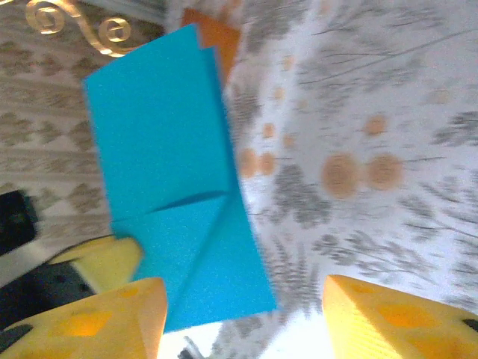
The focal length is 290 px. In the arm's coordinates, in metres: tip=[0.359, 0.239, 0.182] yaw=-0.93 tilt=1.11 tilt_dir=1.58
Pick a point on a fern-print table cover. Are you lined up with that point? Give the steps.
Fern-print table cover: pixel (351, 93)
Going straight down, the gripper lands at: (468, 250)
Error right in the picture ≈ -0.072 m
Error up in the picture ≈ 0.127 m
Picture right, in the arm's axes = (cos(yaw), sin(yaw)) = (cos(-0.93), sin(-0.93)) = (0.598, -0.802)
Picture up, in the arm's axes = (-sin(yaw), cos(yaw)) = (0.802, 0.598)
Move = error right × picture right + error up × picture up = -0.072 × (0.598, -0.802) + 0.127 × (0.802, 0.598) = (0.059, 0.134) m
New position = tip + move = (0.359, 0.239) + (0.059, 0.134) = (0.418, 0.373) m
Distance to move = √(0.059² + 0.134²) = 0.146 m
Lined up (within 0.02 m)? 0.146 ≥ 0.02, so no
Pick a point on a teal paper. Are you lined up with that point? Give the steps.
Teal paper: pixel (160, 121)
Going straight down, the gripper lands at: (468, 250)
Error right in the picture ≈ -0.093 m
Error up in the picture ≈ 0.082 m
Picture right, in the arm's axes = (cos(yaw), sin(yaw)) = (cos(-0.93), sin(-0.93)) = (0.598, -0.802)
Picture up, in the arm's axes = (-sin(yaw), cos(yaw)) = (0.802, 0.598)
Move = error right × picture right + error up × picture up = -0.093 × (0.598, -0.802) + 0.082 × (0.802, 0.598) = (0.010, 0.124) m
New position = tip + move = (0.359, 0.239) + (0.010, 0.124) = (0.369, 0.363) m
Distance to move = √(0.010² + 0.124²) = 0.124 m
Lined up (within 0.02 m)? 0.124 ≥ 0.02, so no
